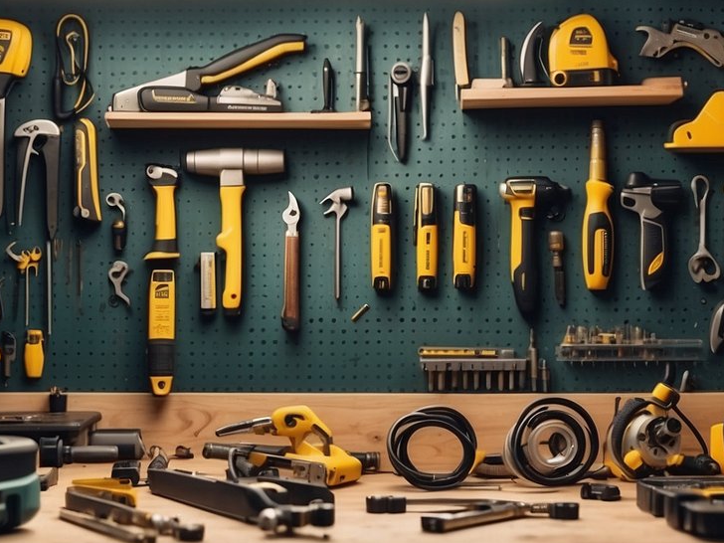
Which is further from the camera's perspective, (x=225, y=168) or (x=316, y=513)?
(x=225, y=168)

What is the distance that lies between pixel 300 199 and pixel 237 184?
18 centimetres

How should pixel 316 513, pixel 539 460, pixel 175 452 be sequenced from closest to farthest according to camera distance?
pixel 316 513 → pixel 539 460 → pixel 175 452

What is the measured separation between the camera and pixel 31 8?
2.78m

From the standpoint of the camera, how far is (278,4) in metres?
2.78

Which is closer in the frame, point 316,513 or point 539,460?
point 316,513

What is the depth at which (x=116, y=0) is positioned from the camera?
2.79 m

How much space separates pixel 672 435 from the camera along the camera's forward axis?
90.6 inches

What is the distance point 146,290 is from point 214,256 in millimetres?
210

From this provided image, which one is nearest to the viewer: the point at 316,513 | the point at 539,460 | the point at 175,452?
the point at 316,513

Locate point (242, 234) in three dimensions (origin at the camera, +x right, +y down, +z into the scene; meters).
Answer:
(-0.32, -0.10, 2.73)

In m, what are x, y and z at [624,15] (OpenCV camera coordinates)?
(0.70, -0.68, 2.73)

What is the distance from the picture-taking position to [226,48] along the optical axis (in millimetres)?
2768

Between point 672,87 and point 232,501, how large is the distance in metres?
1.51

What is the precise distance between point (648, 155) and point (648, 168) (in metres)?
0.03

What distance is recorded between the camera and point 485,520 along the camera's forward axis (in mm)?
1850

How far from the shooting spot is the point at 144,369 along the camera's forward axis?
2756 mm

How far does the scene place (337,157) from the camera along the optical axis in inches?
108

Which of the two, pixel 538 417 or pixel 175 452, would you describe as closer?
pixel 538 417

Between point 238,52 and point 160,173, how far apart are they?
14.9 inches

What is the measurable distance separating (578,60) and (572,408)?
0.93m

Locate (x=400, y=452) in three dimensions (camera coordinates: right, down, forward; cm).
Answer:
(8, 40, 226)

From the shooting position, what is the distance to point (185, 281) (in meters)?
2.77
